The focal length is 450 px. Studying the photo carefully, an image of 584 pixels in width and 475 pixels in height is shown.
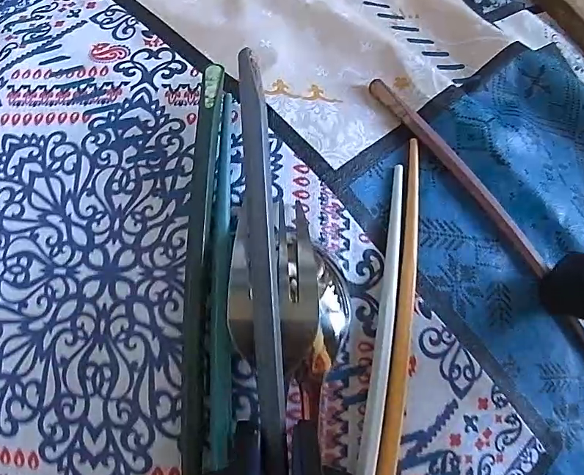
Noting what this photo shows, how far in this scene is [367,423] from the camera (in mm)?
131

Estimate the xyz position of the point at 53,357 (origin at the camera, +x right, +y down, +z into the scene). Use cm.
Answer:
(-7.5, 3.5, 12.3)

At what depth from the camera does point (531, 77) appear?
20.1cm

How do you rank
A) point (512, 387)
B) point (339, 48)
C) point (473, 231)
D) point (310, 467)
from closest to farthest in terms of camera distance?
1. point (310, 467)
2. point (512, 387)
3. point (473, 231)
4. point (339, 48)

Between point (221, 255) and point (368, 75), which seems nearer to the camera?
point (221, 255)

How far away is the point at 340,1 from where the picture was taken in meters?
0.205

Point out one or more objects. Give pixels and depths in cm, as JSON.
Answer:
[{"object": "patterned tablecloth", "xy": [47, 260], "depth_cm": 13.4}, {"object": "brown chopstick", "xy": [472, 180], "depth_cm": 17.5}, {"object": "yellow chopstick", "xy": [397, 349], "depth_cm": 14.2}, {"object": "grey chopstick", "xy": [257, 260], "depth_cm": 12.1}, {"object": "metal spoon", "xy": [327, 297], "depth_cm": 13.5}]

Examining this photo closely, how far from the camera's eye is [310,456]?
94mm

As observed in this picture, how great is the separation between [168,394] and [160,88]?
0.378 ft

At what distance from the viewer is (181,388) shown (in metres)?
0.126

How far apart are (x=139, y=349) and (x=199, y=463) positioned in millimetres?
39

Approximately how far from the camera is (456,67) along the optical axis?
204 mm

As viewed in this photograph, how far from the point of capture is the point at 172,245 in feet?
0.466

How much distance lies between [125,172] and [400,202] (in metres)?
0.100

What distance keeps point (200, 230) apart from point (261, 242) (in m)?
0.025

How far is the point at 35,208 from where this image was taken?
140mm

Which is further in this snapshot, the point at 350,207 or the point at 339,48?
the point at 339,48

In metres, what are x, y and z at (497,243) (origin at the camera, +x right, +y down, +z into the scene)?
(0.083, 0.000, 0.170)
